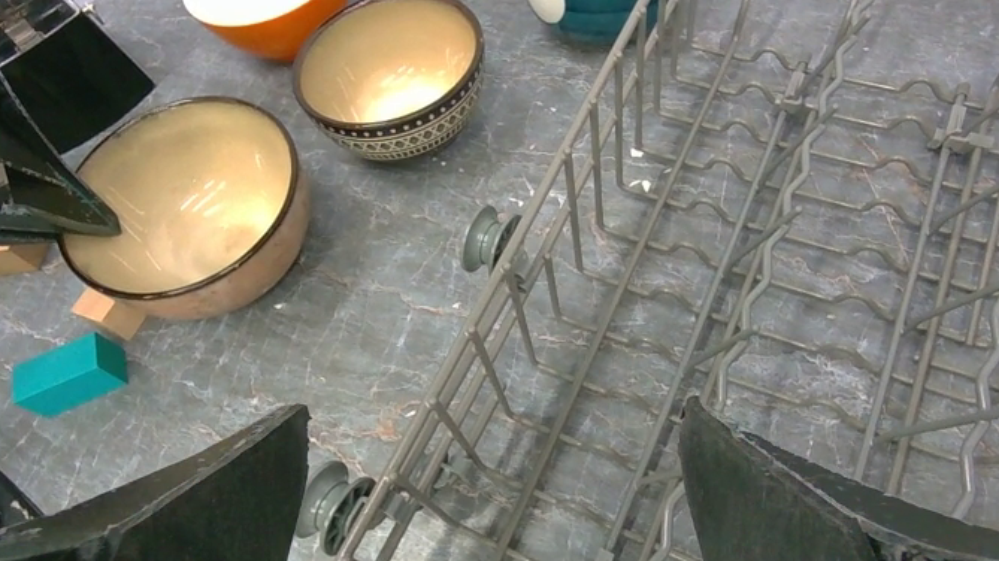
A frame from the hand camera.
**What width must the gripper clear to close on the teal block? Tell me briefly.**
The real width of the teal block is roughly 0.033 metres.

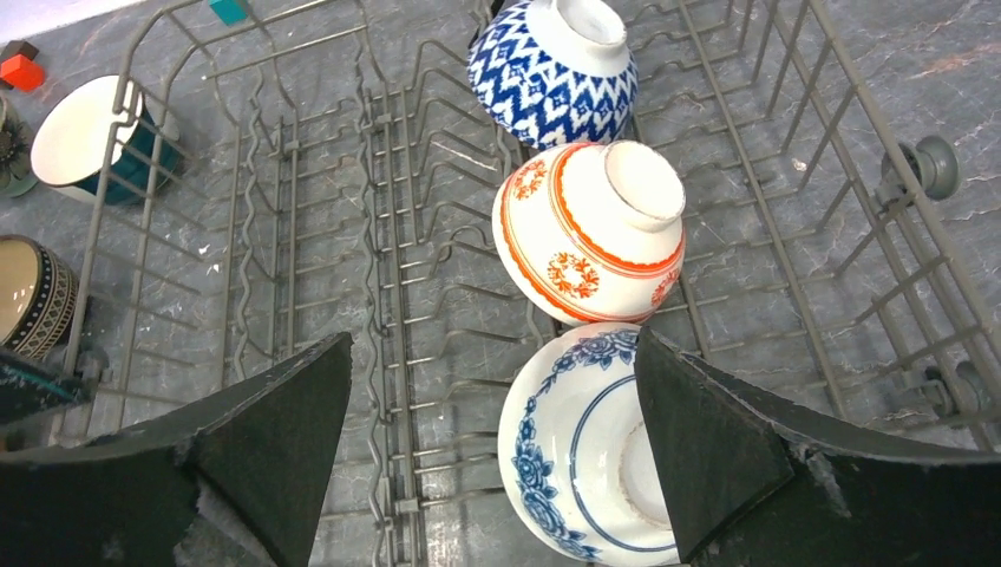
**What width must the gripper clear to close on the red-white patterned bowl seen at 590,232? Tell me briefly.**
The real width of the red-white patterned bowl seen at 590,232 is roughly 0.095 metres.

